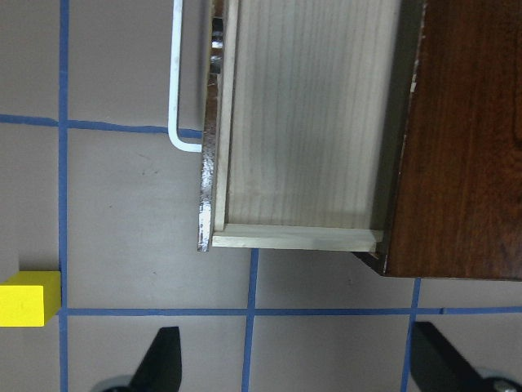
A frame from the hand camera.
Determine whether the block is within 70 cm of the end-effector fingertips. Answer: yep
Determine whether the drawer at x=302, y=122 is within 40 cm of the end-effector fingertips. Answer: yep
